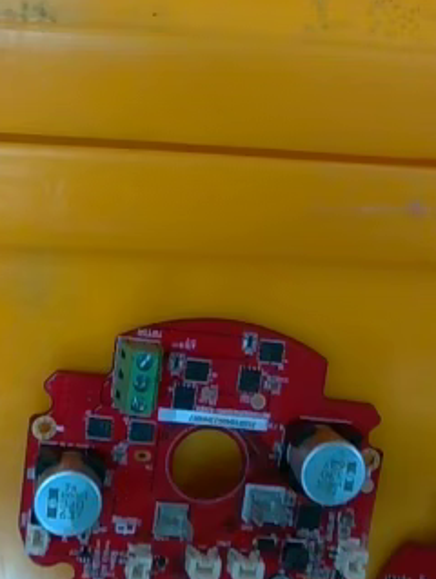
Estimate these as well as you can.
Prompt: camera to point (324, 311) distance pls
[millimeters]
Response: 185

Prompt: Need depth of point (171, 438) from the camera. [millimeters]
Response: 181

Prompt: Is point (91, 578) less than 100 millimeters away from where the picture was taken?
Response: no

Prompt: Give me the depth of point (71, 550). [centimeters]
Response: 17.9

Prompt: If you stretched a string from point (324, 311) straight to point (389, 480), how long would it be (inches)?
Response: 2.1

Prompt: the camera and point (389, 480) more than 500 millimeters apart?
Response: no

